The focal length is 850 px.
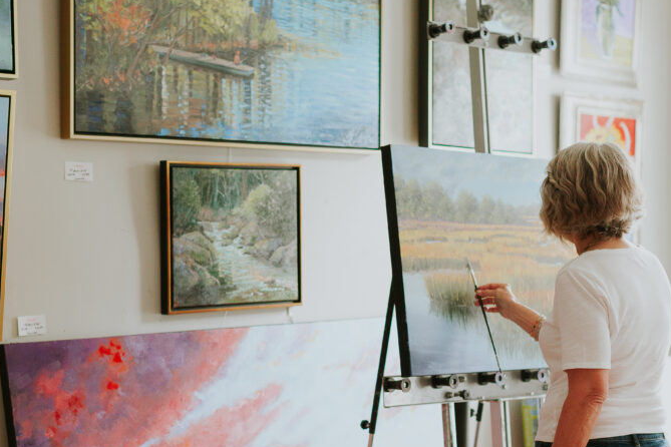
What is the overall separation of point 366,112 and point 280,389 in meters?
0.91

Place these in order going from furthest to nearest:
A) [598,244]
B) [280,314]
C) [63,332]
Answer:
[280,314] → [63,332] → [598,244]

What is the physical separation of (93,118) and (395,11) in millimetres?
1130

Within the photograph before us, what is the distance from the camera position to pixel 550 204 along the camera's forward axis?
189 cm

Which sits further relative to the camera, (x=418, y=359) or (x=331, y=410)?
(x=331, y=410)

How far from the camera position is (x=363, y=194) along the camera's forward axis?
2794 millimetres

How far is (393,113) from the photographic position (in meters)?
2.84

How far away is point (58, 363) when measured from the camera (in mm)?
2128

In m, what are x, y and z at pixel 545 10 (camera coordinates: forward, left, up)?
(3.30, -0.79, 0.80)

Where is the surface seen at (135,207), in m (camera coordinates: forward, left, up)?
(2.31, 0.55, 0.04)

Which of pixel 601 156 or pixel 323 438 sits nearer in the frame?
pixel 601 156

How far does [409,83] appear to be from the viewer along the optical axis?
114 inches

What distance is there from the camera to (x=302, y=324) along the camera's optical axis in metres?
2.58

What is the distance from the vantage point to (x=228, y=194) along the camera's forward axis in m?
2.43

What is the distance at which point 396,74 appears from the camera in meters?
2.85

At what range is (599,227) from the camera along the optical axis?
72.4 inches

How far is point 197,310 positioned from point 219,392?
246 millimetres

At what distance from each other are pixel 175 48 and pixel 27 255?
68 centimetres

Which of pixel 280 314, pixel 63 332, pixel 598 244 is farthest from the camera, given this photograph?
pixel 280 314

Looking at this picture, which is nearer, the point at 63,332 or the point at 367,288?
the point at 63,332

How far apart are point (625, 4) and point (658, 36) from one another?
0.27m

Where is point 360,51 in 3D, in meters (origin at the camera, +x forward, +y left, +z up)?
(2.71, -0.08, 0.54)

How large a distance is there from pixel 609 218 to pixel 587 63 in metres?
1.73
